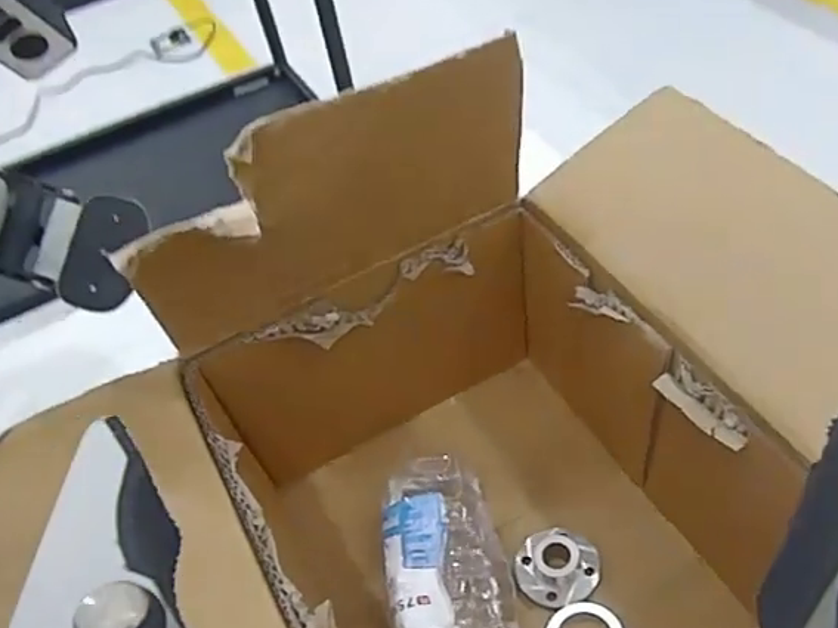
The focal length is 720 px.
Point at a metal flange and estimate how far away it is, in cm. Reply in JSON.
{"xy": [559, 565], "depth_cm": 46.0}
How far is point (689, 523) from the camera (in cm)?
44.9
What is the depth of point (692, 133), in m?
0.44
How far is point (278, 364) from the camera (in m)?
0.43
